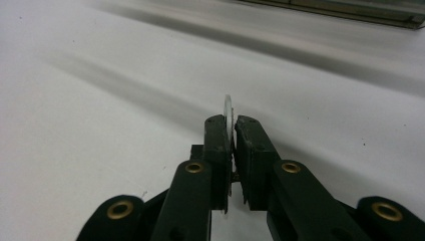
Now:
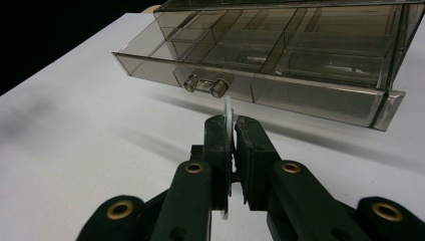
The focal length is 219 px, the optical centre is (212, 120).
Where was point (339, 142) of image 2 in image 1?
[359, 66]
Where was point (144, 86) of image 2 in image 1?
out of view
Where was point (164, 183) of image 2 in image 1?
[108, 128]
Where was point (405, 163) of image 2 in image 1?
out of view
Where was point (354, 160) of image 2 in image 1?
[380, 93]
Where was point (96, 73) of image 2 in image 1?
out of view
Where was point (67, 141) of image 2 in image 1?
out of view
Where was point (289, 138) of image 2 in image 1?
[286, 61]
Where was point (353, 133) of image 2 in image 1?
[381, 52]
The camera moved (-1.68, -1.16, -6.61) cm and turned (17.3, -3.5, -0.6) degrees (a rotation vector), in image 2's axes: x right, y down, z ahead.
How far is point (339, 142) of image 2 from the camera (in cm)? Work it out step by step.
Match in image 1: (359, 66)
Lens distortion: small
Without the rotation = (359, 66) rotated by (-17.3, 3.5, 0.6) degrees = (375, 134)
Disparity in x = 375 - 339 = 36 px
Pixels from centre = 375 - 212 = 163 px
Depth = (focal length * move right - pixels from centre * move ahead) / disparity = (219 * (-1.68) - 163 * (-6.61)) / 36 = (-367.92 - (-1077.43)) / 36 = 709.51 / 36 = 19.7 cm
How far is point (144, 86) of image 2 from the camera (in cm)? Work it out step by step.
Match in image 1: out of view, so can't triangulate
Depth by eye ≈ 33.7 cm
